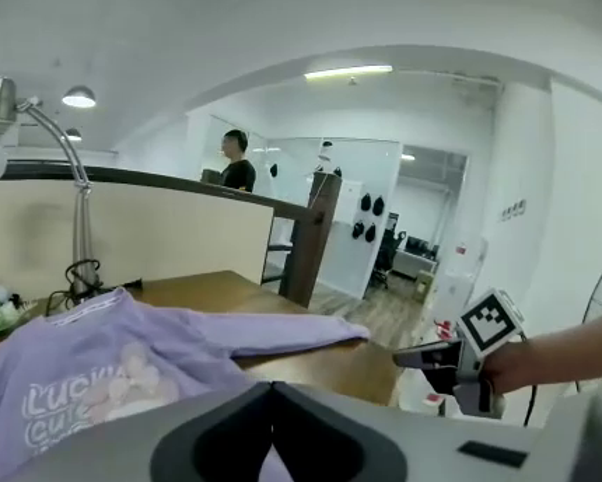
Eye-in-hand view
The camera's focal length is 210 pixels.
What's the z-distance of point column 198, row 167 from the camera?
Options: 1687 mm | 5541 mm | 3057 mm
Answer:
3057 mm
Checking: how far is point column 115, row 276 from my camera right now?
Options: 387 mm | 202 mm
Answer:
387 mm
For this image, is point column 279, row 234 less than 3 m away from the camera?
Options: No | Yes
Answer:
Yes
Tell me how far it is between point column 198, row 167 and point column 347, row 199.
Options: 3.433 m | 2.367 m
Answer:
2.367 m
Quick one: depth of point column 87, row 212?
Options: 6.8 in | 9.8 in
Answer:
9.8 in
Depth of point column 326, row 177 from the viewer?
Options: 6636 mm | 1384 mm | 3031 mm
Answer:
1384 mm
